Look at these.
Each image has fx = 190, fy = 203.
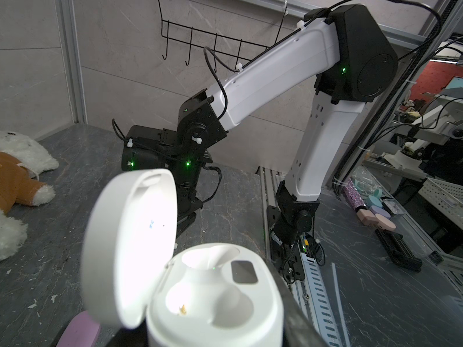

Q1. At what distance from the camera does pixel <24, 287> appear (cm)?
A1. 28.9

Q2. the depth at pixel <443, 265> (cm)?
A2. 60.6

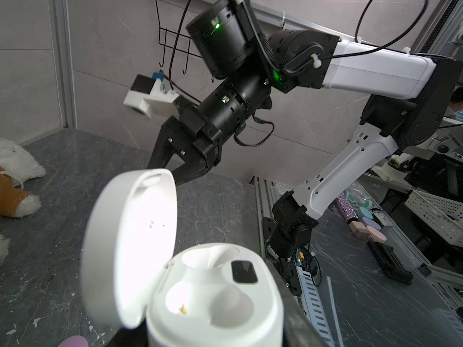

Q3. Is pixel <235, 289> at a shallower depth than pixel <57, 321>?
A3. yes

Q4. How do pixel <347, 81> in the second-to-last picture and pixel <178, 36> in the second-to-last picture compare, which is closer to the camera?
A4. pixel <347, 81> in the second-to-last picture

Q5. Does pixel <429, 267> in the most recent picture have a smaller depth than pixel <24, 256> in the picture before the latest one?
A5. no

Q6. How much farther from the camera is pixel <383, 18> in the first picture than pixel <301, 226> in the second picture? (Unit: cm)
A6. 10.8

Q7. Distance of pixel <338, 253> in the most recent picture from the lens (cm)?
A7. 58.7

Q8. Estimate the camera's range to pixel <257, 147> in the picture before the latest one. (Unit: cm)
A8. 74.6

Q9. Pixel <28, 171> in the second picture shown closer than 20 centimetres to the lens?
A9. no

